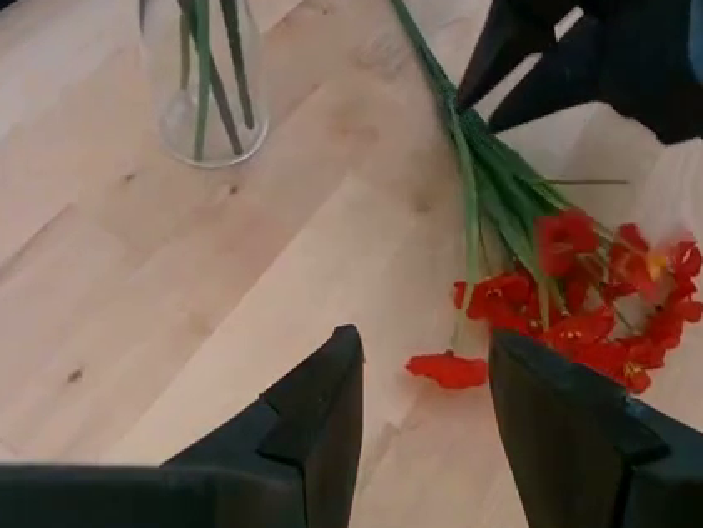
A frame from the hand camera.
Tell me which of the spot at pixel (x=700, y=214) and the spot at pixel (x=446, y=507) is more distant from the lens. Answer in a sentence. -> Of the two, the spot at pixel (x=700, y=214) and the spot at pixel (x=446, y=507), the farther is the spot at pixel (x=700, y=214).
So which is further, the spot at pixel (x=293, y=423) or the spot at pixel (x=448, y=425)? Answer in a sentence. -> Between the spot at pixel (x=293, y=423) and the spot at pixel (x=448, y=425), the one lying at greater depth is the spot at pixel (x=448, y=425).
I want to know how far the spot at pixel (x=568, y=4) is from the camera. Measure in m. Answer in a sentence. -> The camera is separated from the spot at pixel (x=568, y=4) by 0.220 meters.
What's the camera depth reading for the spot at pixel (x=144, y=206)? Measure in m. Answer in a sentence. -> The spot at pixel (x=144, y=206) appears at a camera distance of 0.270 meters.
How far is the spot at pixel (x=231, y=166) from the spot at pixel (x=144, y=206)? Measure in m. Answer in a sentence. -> The segment joining the spot at pixel (x=231, y=166) and the spot at pixel (x=144, y=206) has a length of 0.048 meters.
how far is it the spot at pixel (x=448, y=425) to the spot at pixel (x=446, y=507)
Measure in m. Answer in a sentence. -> From the spot at pixel (x=448, y=425) to the spot at pixel (x=446, y=507) it is 0.035 meters.
